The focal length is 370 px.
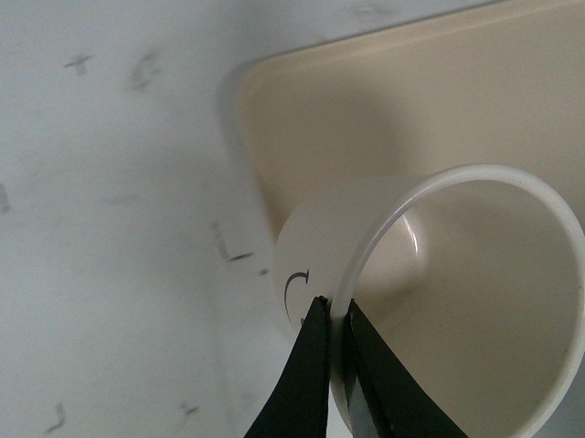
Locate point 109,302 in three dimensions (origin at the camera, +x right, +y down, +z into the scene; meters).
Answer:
(-0.125, 0.054, 0.248)

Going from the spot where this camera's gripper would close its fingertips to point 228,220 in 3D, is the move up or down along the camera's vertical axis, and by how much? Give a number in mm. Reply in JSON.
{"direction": "up", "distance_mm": 24}

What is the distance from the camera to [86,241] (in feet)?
0.82

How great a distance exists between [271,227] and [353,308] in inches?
6.61

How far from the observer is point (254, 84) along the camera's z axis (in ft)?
0.86

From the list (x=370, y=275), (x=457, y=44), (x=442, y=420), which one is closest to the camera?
(x=442, y=420)

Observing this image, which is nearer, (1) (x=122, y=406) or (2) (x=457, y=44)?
(1) (x=122, y=406)

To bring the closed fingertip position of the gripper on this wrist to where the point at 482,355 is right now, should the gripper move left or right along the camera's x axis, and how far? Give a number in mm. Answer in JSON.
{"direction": "right", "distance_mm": 63}

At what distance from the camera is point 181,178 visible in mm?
257

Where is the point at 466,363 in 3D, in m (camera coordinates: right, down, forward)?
(0.068, 0.054, 0.140)

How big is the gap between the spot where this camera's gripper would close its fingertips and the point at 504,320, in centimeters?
8.0

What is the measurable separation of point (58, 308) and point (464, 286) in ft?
0.82

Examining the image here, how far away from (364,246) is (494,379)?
84 millimetres

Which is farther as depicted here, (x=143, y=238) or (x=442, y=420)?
(x=143, y=238)

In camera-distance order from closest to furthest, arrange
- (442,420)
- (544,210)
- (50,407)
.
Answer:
(442,420)
(544,210)
(50,407)

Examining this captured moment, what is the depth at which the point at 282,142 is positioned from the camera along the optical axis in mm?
262

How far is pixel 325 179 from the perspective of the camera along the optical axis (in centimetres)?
26.2

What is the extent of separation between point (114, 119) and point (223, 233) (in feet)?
0.37

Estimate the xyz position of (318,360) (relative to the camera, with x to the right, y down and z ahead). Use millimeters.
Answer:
(5, 28, 74)

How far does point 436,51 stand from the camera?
275mm

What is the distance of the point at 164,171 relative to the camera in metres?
0.26

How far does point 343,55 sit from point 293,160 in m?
0.09

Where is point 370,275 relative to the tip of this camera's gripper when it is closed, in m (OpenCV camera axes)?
(0.031, 0.004, 0.082)

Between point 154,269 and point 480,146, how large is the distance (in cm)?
25.3

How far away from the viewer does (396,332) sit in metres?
0.17

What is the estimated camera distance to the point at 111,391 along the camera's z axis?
0.24 meters

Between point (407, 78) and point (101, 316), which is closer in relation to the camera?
point (101, 316)
